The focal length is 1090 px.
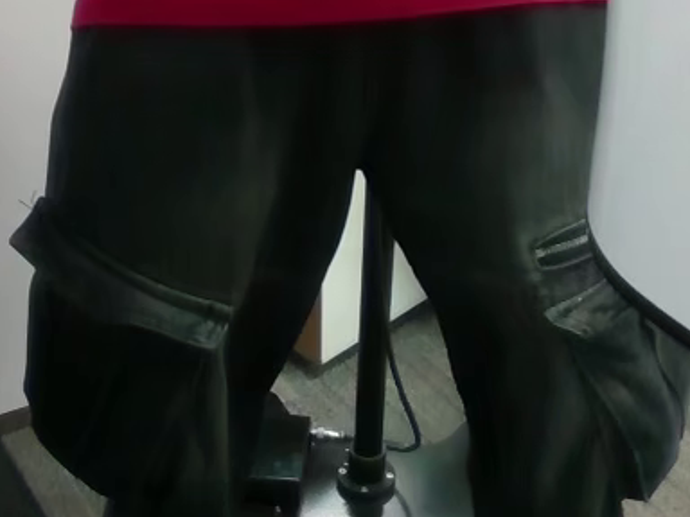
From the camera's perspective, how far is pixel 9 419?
154.3 cm

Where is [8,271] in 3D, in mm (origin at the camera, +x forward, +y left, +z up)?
(1385, 431, -17)

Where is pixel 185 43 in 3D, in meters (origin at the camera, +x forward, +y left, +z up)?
(0.683, 0.099, 0.134)

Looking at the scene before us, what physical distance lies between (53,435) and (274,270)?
0.207 metres

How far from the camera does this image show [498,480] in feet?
3.051

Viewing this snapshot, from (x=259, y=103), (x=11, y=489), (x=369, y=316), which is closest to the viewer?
(x=11, y=489)

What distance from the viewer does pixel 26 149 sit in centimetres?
131.5

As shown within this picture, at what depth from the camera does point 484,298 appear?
0.812m

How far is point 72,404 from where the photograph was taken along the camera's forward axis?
784 mm

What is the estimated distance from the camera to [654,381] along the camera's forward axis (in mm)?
849

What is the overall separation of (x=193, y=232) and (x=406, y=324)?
3.669ft

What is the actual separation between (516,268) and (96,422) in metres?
0.324

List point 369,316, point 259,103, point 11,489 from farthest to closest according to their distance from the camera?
point 369,316, point 259,103, point 11,489

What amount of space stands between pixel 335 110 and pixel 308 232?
0.106 metres

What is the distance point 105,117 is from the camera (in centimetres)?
70.4

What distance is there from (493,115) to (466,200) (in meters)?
0.065

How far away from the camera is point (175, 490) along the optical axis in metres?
0.841

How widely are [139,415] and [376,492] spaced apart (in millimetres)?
595

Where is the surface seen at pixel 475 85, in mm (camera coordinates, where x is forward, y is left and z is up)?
(734, -86, 115)

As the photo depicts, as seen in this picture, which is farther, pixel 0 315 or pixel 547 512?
pixel 0 315

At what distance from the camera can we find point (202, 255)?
0.748 m
